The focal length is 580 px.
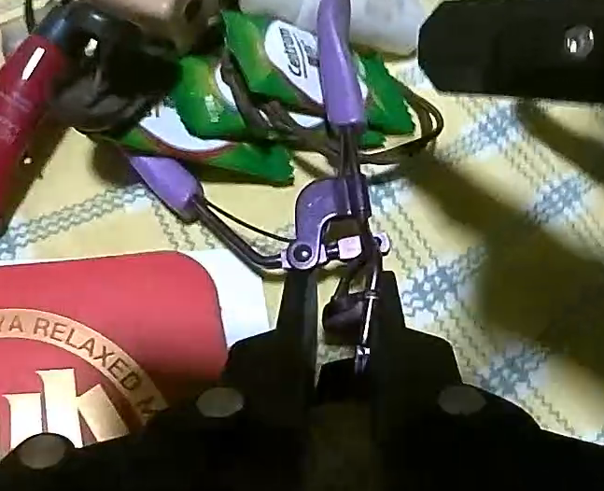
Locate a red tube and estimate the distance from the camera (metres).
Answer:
[5,124], 0.125 metres

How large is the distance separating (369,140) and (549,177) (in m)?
0.06

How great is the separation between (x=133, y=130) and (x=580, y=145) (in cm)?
13.2

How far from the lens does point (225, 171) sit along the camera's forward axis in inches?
5.78

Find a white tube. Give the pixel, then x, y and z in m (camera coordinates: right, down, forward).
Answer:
(386, 18), at (0.025, -0.066, 0.159)

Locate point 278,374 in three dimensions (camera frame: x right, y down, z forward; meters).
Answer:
(-0.004, 0.021, 0.093)

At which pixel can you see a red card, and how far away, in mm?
[33,367], 116 mm

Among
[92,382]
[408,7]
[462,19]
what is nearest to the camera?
[462,19]

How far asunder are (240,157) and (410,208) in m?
0.05

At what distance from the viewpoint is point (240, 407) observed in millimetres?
84

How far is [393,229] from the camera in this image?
147 millimetres

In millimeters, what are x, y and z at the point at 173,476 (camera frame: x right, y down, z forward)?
(-18, 32, 73)

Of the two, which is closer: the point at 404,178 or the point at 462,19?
the point at 462,19

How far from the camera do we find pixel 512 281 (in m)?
0.14

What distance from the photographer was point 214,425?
81 mm

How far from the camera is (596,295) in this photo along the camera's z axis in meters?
0.14

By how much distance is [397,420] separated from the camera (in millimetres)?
82

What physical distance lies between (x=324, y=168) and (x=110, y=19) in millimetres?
68

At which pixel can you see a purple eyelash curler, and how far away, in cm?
(341, 68), 13.7 cm

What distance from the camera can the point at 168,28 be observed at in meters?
0.13
